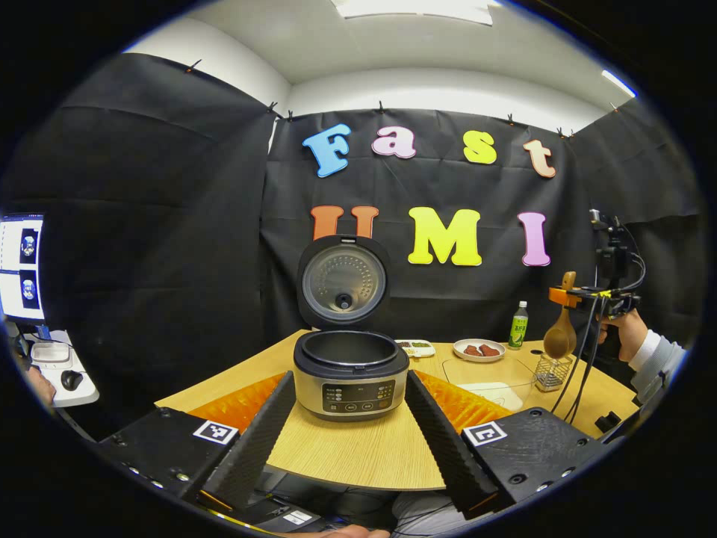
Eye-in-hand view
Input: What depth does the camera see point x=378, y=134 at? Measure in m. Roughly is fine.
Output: 1.04 m.
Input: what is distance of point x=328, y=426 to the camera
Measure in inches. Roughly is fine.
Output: 13 in.
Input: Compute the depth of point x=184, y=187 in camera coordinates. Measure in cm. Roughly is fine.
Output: 73 cm.
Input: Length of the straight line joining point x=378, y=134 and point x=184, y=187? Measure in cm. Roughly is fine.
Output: 97 cm.
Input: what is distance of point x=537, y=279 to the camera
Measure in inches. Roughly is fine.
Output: 34 in.
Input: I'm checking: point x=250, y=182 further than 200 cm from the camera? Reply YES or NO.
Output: NO.
